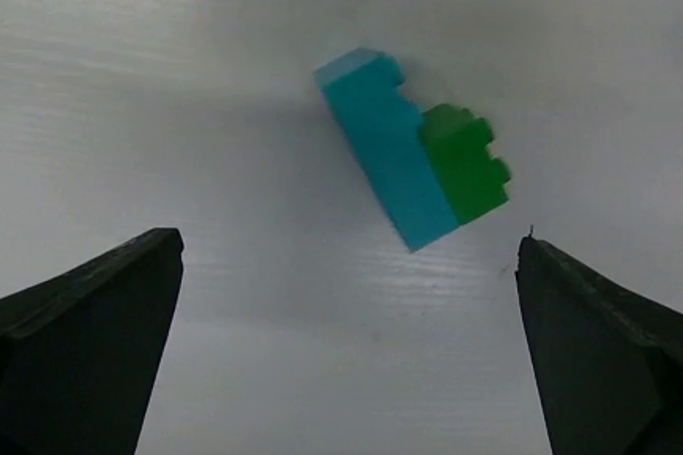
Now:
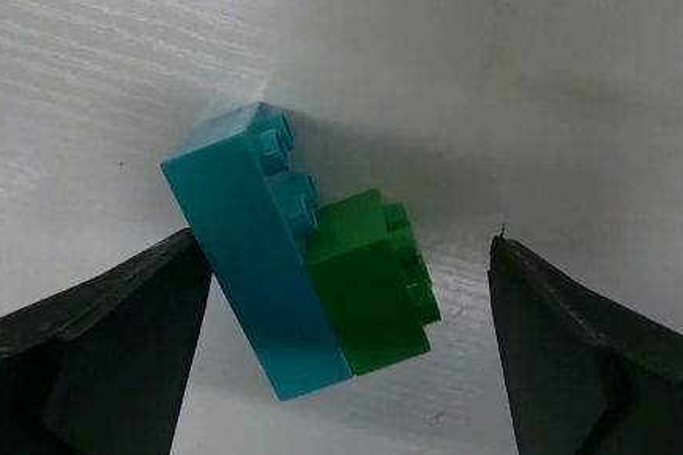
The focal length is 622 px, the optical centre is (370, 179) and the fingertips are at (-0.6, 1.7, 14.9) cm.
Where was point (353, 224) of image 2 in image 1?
[445, 121]
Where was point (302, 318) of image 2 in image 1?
[423, 186]
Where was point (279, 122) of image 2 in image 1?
[389, 55]
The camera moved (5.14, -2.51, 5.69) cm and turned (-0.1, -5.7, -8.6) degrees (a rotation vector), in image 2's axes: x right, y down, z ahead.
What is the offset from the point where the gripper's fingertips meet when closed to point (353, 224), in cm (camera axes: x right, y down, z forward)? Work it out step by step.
Match in image 1: (445, 121)
Lens distortion: small
Without the rotation = (445, 121) rotated by (0.1, 5.7, 8.6) degrees = (517, 136)
Disparity in x = 517 - 353 = 164 px
Pixels from centre = 517 - 370 = 147 px
Depth = (focal length * move right - pixels from centre * move ahead) / disparity = (622 * 5.14 - 147 * 5.69) / 164 = (3197.08 - 836.43) / 164 = 2360.65 / 164 = 14.4 cm
Right of the camera = (x - centre x) * depth / focal length = (353 - 370) * 14.4 / 622 = -0.4 cm
Down from the camera = (y - centre y) * depth / focal length = (224 - 179) * 14.4 / 622 = 1.0 cm
From the fingertips = (right, down, depth) - fingertips = (-0.4, 1.0, 14.4) - (-0.6, 1.7, 14.9) = (0.2, -0.7, -0.5) cm
Between the fingers? yes
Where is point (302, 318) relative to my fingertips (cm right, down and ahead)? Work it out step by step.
Match in image 1: (423, 186)
Lens distortion: small
Without the rotation = (423, 186) rotated by (0.1, 5.7, 8.6) degrees = (484, 198)
Disparity in x = 484 - 302 = 182 px
Pixels from centre = 484 - 370 = 114 px
Depth = (focal length * move right - pixels from centre * move ahead) / disparity = (622 * 5.14 - 114 * 5.69) / 182 = (3197.08 - 648.66) / 182 = 2548.42 / 182 = 14.0 cm
Right of the camera = (x - centre x) * depth / focal length = (302 - 370) * 14.0 / 622 = -1.5 cm
Down from the camera = (y - centre y) * depth / focal length = (318 - 179) * 14.0 / 622 = 3.1 cm
From the fingertips = (right, down, depth) - fingertips = (-1.5, 3.1, 14.0) - (-0.6, 1.7, 14.9) = (-0.9, 1.4, -0.9) cm
Between the fingers? yes
